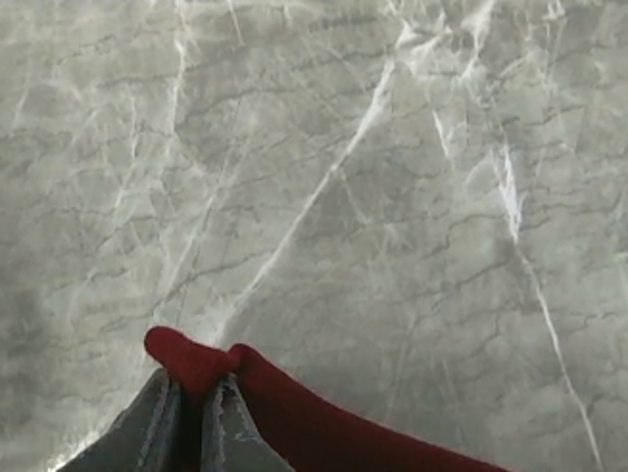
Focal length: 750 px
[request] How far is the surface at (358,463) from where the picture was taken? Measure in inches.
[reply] Around 8.2 inches.
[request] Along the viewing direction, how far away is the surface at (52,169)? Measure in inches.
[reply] Approximately 9.0 inches.
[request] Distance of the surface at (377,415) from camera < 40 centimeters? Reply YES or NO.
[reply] YES
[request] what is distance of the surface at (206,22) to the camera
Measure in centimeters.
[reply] Its depth is about 25.2 centimeters.
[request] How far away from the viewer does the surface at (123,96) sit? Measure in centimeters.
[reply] 24.0 centimeters, roughly.
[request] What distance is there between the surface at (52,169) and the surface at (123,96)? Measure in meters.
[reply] I get 0.033 meters.
